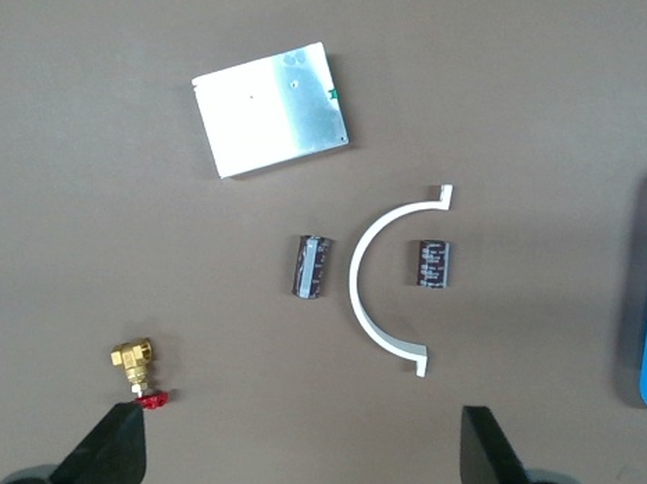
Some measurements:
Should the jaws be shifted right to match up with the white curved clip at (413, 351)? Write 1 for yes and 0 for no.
1
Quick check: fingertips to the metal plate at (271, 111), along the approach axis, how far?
Roughly 0.37 meters.
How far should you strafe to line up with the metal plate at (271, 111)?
Something like 0.05 meters left.
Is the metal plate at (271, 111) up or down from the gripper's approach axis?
For pointing at the metal plate at (271, 111), the required vertical shift in the tool frame is up.
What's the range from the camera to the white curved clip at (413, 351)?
I'd estimate 0.56 meters.
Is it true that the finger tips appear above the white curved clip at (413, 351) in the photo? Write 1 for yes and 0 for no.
0.
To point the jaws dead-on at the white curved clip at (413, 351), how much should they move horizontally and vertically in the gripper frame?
It's 0.09 meters right and 0.10 meters down in the gripper's frame.
